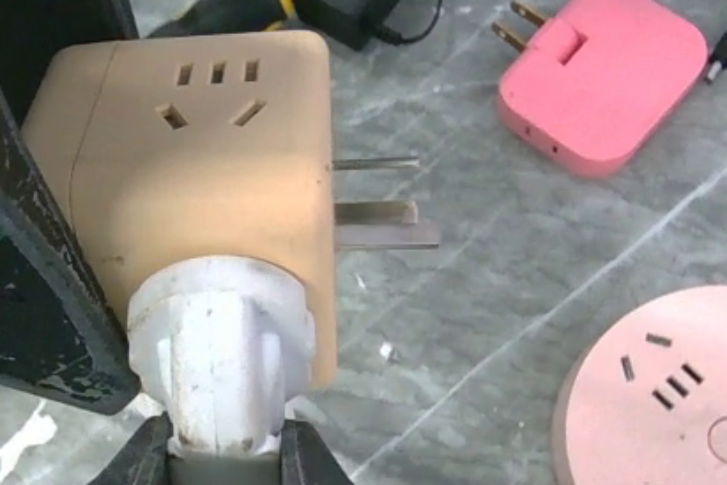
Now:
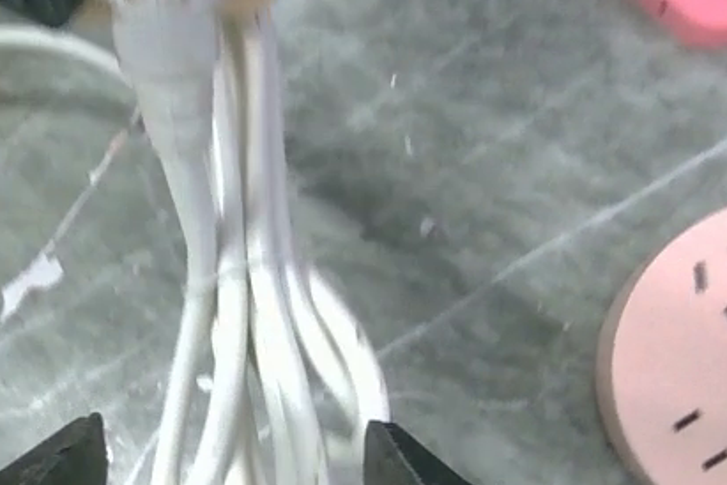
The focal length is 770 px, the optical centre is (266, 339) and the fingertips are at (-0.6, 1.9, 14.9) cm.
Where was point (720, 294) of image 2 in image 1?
[646, 381]
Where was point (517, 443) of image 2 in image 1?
out of view
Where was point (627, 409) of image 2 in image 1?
out of view
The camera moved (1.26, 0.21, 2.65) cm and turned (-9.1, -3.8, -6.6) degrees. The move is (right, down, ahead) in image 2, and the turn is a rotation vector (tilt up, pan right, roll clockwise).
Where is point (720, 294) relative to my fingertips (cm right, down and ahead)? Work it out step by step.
In image 1: (646, 381)
Lens distortion: small
Without the rotation = (646, 381) rotated by (9.1, 3.8, 6.6) degrees = (711, 306)
Shift in y = 306 − 294 = 12 px
Pixels from centre = 306 − 339 = -33 px
Depth = (focal length × move down − pixels from centre × move ahead) ÷ shift = (770 × 0.21 − (-33) × 2.65) ÷ 12 = (161.7 − (-87.45)) ÷ 12 = 249.15 ÷ 12 = 20.8 cm
Right of the camera = (x − centre x) × depth ÷ focal length = (720 − 266) × 20.8 ÷ 770 = 12.3 cm
Down from the camera = (y − centre y) × depth ÷ focal length = (294 − 339) × 20.8 ÷ 770 = -1.2 cm
From the fingertips = (right, down, depth) − fingertips = (12.3, -1.2, 20.8) − (-0.6, 1.9, 14.9) = (12.9, -3.1, 5.9) cm
Would closing now pinch that exact spot? no
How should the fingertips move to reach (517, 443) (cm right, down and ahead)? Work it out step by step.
In image 1: out of view, so can't triangulate
Depth by eye ≈ 24.9 cm
Right of the camera = (x − centre x) × depth ÷ focal length = (517 − 266) × 24.9 ÷ 770 = 8.1 cm
Down from the camera = (y − centre y) × depth ÷ focal length = (443 − 339) × 24.9 ÷ 770 = 3.4 cm
From the fingertips = (right, down, depth) − fingertips = (8.1, 3.4, 24.9) − (-0.6, 1.9, 14.9) = (8.7, 1.5, 10.0) cm
Would closing now pinch that exact spot? no
